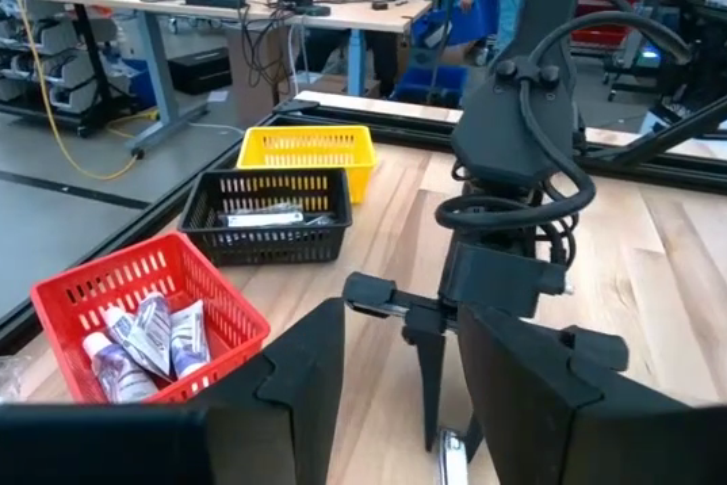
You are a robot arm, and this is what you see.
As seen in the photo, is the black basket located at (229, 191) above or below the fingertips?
above
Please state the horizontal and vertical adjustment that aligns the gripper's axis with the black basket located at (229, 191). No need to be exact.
6 inches to the left, 2 inches down
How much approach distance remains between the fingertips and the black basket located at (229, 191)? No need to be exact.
14 inches
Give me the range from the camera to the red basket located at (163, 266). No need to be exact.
15 inches
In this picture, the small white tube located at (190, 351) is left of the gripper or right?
left
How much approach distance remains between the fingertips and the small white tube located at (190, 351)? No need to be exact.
7 inches
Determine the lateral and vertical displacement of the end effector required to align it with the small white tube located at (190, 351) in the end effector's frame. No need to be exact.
5 inches to the left, 5 inches down
